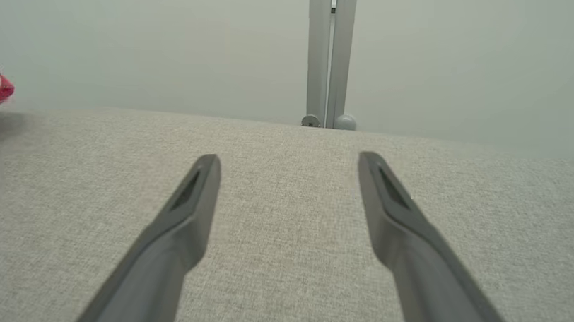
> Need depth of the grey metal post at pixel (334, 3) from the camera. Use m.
roughly 0.561 metres
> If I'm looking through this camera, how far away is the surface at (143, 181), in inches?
roughly 10.8 inches
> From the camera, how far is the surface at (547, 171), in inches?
roughly 12.5 inches
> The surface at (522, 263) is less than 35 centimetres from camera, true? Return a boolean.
true
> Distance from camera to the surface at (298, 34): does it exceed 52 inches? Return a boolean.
false
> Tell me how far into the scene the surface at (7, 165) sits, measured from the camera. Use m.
roughly 0.291 metres
